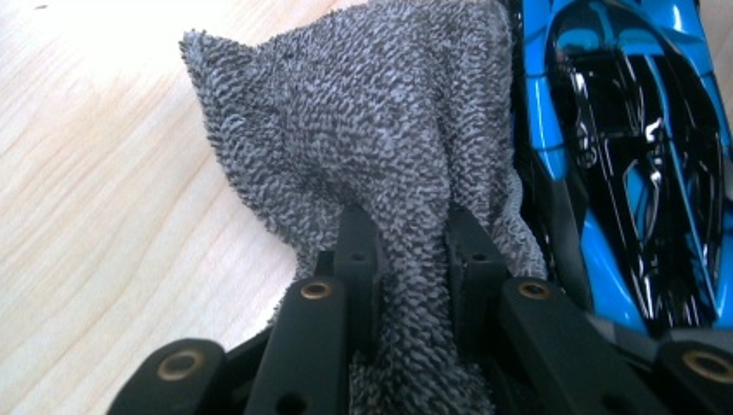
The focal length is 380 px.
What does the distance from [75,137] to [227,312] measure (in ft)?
0.285

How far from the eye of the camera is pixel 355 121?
0.086 metres

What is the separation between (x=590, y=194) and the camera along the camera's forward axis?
102 mm

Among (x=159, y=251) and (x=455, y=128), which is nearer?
(x=455, y=128)

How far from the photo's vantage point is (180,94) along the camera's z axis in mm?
141

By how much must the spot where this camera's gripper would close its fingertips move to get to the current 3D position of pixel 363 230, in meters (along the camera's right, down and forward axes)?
(-0.010, -0.002, -0.031)

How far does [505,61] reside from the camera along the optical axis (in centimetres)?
11.0

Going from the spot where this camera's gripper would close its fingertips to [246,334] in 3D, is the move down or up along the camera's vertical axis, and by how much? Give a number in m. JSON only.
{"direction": "down", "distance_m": 0.033}

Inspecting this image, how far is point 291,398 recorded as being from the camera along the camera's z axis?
48 millimetres

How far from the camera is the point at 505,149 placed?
9.9 cm

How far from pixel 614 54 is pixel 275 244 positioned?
0.404ft

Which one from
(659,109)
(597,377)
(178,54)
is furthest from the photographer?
(178,54)

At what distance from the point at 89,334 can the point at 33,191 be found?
55mm

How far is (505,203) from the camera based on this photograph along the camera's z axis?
0.094 meters

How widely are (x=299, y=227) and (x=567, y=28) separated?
0.107 meters

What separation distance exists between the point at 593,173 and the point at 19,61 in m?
0.206

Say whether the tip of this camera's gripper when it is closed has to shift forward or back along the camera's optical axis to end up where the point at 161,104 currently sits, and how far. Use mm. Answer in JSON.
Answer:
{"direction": "forward", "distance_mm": 27}

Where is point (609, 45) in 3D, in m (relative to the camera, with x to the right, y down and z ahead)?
(0.076, -0.051, 0.117)

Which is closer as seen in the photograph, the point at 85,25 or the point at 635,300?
the point at 635,300

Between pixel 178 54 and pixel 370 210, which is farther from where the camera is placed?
pixel 178 54

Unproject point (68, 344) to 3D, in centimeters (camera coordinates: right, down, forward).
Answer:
(-9.3, 4.3, 11.6)

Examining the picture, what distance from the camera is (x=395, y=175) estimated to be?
8.5cm

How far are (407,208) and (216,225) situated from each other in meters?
0.075

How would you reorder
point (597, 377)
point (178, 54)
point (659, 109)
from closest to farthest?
point (597, 377), point (659, 109), point (178, 54)

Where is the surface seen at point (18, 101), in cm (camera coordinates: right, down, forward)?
(-13.0, -4.0, 13.9)

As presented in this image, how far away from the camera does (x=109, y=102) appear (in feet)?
0.459

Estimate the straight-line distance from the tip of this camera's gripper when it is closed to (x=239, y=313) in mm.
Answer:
57
